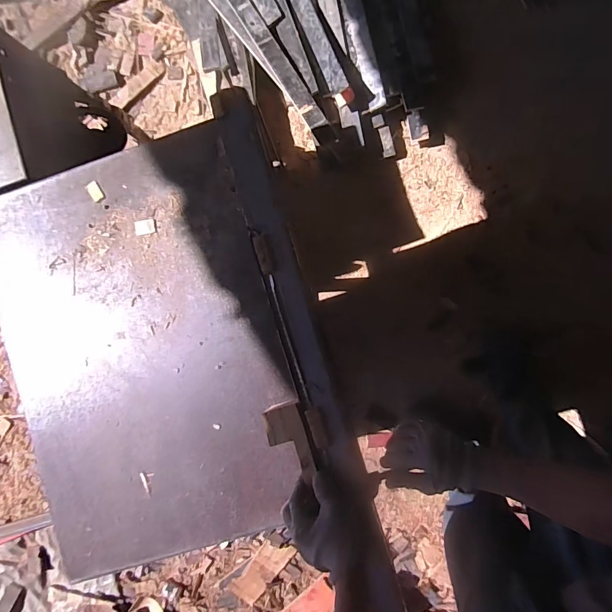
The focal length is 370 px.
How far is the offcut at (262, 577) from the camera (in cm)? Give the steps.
Edge pixels: (291, 545), (244, 602)
Physical size ~ 26.4 cm
Size in pixels = sqrt((291 - 244)**2 + (602 - 545)**2) = 74 px
Distance = focal length * physical size / size in pixels = 370 * 26.4 / 74 = 132.0 cm
